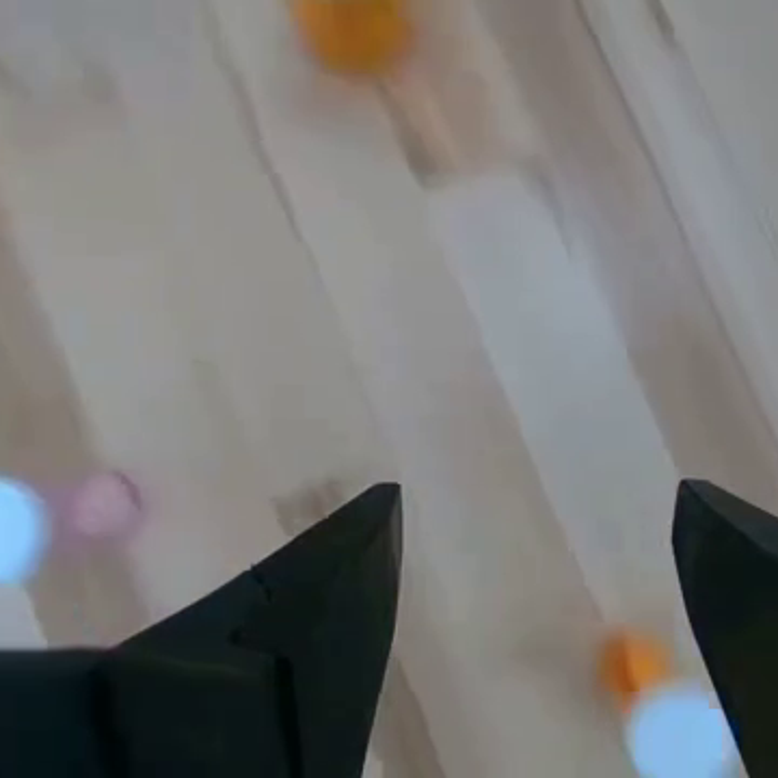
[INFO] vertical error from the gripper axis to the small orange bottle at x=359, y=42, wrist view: 8.5 cm up
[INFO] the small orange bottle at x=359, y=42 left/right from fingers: 5.0 cm to the left
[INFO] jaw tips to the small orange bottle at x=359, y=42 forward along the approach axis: 16.1 cm
